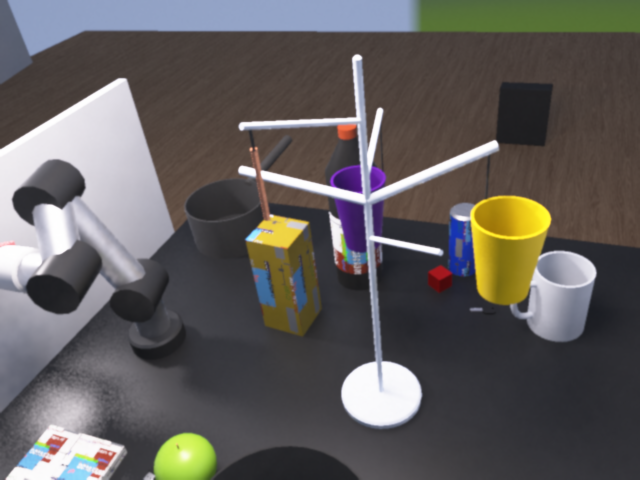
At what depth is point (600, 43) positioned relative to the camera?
167.87 inches

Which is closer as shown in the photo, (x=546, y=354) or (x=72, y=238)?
(x=72, y=238)

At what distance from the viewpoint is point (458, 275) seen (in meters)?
1.064

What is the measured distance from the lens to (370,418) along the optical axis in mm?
822

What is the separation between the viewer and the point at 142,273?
92.6 cm

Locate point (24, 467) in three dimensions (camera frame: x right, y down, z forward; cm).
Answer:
(-42.0, 32.3, 81.6)

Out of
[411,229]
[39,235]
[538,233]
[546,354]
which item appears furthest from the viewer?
[411,229]

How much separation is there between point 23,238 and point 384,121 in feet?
9.056

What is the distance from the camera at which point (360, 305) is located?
103.6cm

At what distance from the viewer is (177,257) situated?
1.218 metres

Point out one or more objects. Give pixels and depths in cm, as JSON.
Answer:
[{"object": "can", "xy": [461, 241], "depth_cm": 101.7}]

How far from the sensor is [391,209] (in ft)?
9.112

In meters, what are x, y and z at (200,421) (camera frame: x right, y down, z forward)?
(-0.180, 0.274, 0.868)

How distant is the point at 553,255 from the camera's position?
0.921 meters

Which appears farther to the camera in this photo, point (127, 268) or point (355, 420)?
point (127, 268)

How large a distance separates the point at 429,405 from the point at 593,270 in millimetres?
324

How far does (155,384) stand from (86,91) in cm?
430.2

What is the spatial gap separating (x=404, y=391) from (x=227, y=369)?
0.293 meters
